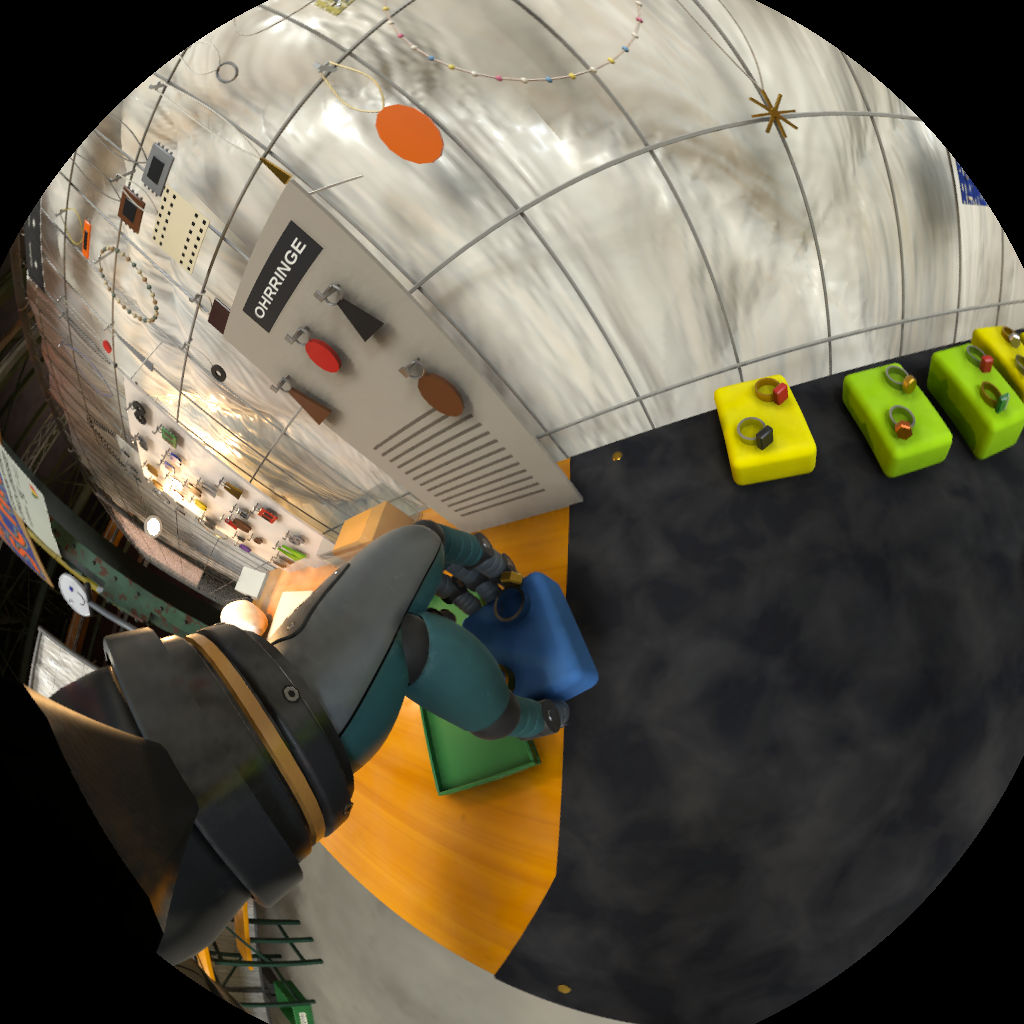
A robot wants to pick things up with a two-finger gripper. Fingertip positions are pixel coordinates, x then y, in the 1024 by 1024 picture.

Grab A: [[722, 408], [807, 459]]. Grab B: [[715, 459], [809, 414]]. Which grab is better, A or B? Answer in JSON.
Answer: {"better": "B", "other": "too_narrow"}

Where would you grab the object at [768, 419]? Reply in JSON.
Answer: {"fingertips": [[711, 442], [812, 420]]}

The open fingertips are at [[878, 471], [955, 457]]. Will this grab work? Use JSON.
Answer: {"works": true}

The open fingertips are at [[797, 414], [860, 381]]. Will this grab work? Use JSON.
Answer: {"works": false, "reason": "slips"}

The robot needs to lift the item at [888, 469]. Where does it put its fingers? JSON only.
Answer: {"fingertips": [[865, 453], [954, 449]]}

